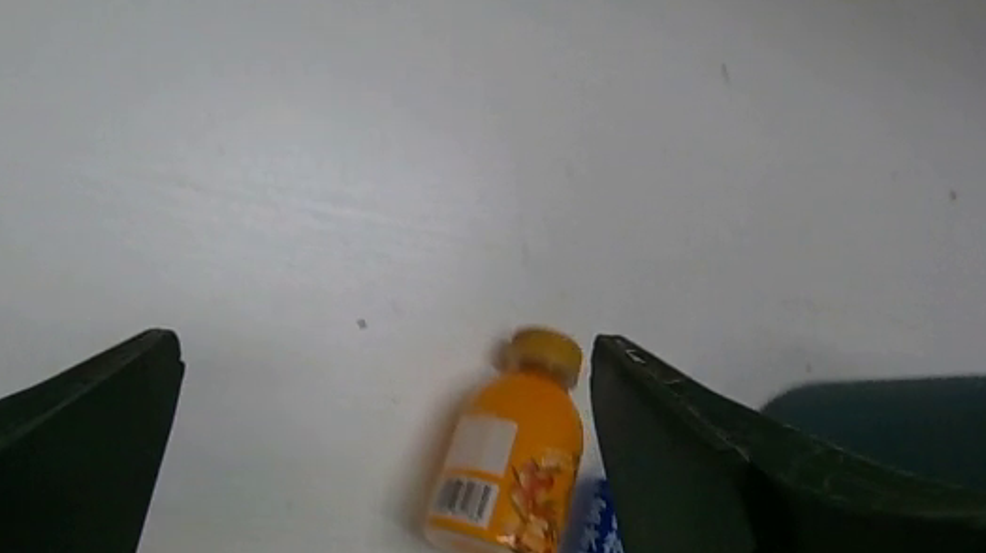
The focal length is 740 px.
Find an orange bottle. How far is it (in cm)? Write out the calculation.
Position in the image: (503, 489)
Edges: (456, 427), (579, 463)
Size in the image = sqrt((579 - 456)^2 + (463 - 427)^2) = 128 px
True size ≈ 6.2 cm
Distance = focal length * true size / size in the image = 740 * 6.2 / 128 = 35.8 cm
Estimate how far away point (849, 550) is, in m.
0.061
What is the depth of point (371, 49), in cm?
41.9
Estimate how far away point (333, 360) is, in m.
0.390
